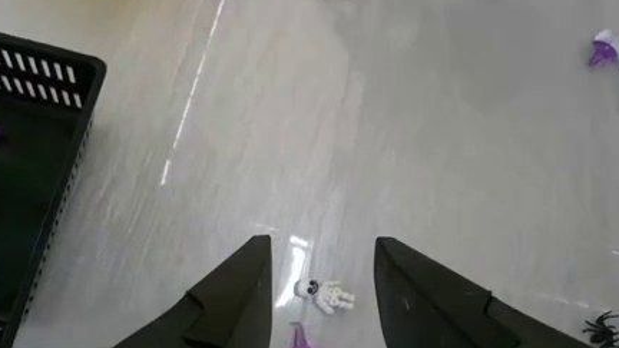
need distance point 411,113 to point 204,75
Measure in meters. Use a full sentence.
The Euclidean distance from point 411,113 to point 204,75 measures 0.150m.
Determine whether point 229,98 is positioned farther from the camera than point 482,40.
no
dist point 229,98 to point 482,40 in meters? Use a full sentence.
The vector from point 229,98 to point 482,40 has a length of 0.210m.
